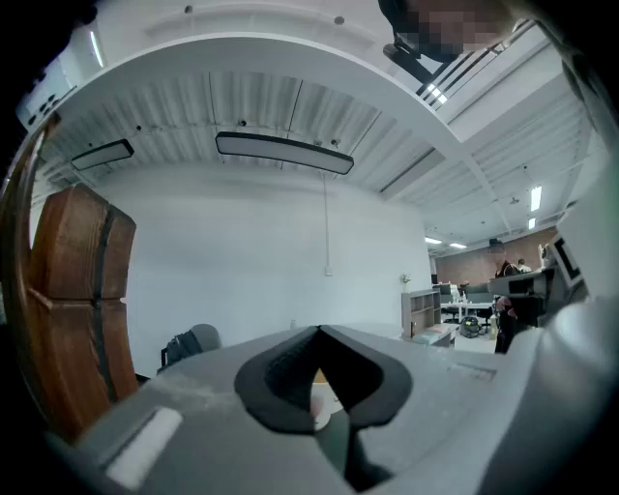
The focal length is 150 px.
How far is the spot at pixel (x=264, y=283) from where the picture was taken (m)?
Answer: 1.291 meters
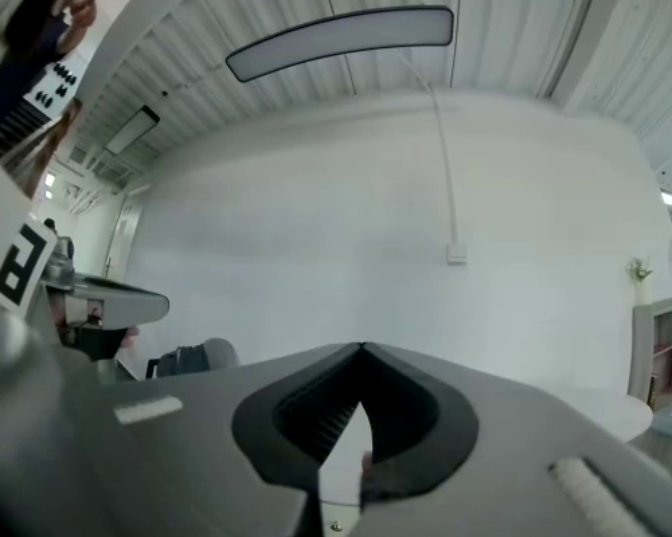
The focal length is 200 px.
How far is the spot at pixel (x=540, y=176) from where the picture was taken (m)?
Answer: 0.700 meters
